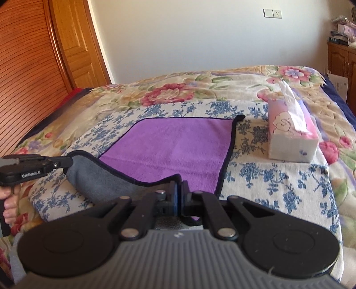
How much distance separates the camera from the tissue pack at <291, 138>? Answer: 0.219 meters
Depth-wise, how much farther is the surface at <89, 72> than the surface at <282, 184>? Answer: 1.342 meters
From where the camera sits, does the surface at <160, 82> lie nearer than the surface at <206, 87>? Answer: no
The surface at <235, 157>: more than 0.6 meters from the lens or not? Answer: no
Give me the depth of the surface at <147, 121>. Answer: 0.471 meters
From the camera, how far is the surface at <57, 67>? Answer: 0.773 meters
